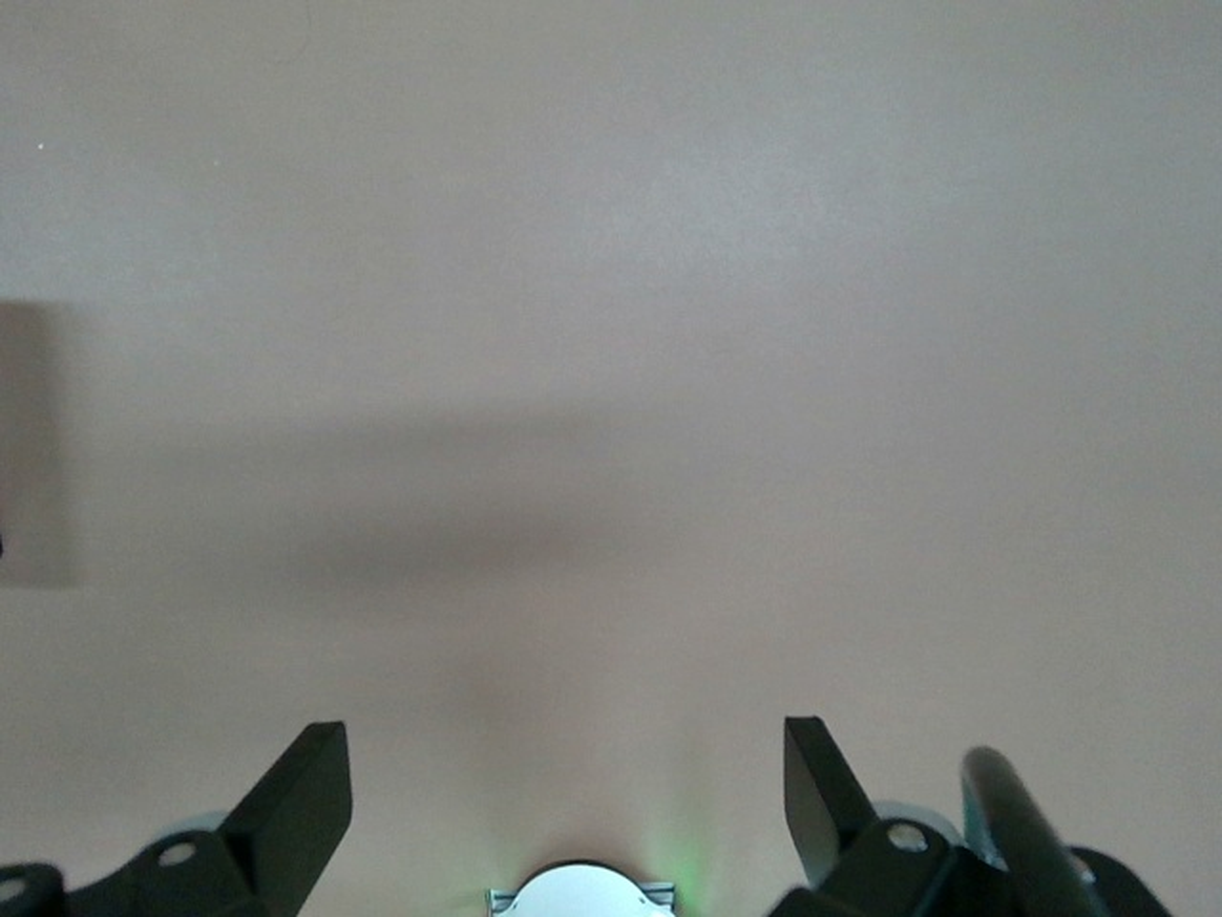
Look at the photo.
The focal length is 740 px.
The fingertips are 18.9in off the table.
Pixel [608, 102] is 0.0in above the table.
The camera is 24.7in above the table.
